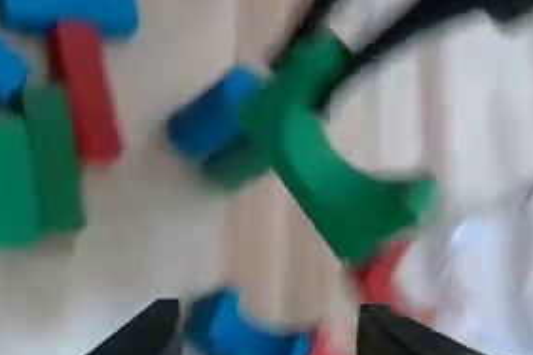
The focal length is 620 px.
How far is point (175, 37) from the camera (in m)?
0.378
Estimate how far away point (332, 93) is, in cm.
18.0
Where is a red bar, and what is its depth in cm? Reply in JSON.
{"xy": [76, 44], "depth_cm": 32.3}
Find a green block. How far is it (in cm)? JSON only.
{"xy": [46, 103], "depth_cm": 30.6}
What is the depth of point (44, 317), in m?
0.294
